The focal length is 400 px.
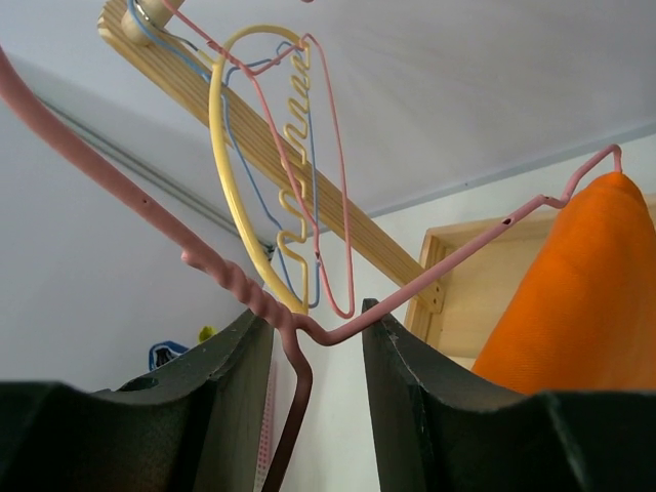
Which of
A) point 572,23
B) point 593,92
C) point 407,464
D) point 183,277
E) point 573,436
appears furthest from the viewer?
point 183,277

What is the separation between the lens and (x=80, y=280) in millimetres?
839

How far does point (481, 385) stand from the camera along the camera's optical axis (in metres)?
0.073

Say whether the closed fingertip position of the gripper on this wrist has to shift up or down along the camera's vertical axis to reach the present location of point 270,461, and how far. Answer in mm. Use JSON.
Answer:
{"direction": "down", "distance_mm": 372}

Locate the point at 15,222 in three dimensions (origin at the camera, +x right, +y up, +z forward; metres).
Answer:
(-0.610, 0.052, 0.776)

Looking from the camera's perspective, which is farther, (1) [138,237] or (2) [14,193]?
(1) [138,237]

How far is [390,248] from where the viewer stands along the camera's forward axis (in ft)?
1.885

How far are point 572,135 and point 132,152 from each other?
90.6cm

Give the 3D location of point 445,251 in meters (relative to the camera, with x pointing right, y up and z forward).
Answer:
(0.204, -0.004, 0.699)

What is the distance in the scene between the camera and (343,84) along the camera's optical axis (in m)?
0.650

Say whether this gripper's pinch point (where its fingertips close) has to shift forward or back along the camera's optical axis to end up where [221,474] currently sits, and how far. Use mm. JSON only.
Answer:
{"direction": "back", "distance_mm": 76}

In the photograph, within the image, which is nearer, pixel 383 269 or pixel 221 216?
pixel 383 269

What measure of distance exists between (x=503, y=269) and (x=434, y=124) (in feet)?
0.874

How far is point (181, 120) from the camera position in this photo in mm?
810

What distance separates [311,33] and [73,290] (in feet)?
2.257

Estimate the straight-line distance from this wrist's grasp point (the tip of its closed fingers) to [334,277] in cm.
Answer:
74.4

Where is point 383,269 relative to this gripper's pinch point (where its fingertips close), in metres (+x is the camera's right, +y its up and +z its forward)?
(0.083, -0.008, 0.423)

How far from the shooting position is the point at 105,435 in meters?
0.039

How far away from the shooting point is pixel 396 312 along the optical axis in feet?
2.366

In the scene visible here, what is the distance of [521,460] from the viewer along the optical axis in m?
0.038

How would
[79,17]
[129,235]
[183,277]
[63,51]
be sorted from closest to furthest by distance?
[79,17] < [63,51] < [129,235] < [183,277]

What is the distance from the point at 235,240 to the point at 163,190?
235mm

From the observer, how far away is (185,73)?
1.238 ft

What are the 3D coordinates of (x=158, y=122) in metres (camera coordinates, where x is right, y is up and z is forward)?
(-0.354, 0.265, 0.833)

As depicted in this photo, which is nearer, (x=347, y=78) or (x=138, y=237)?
(x=347, y=78)

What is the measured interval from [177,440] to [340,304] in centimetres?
79.1

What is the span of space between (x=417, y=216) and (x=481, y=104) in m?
0.253
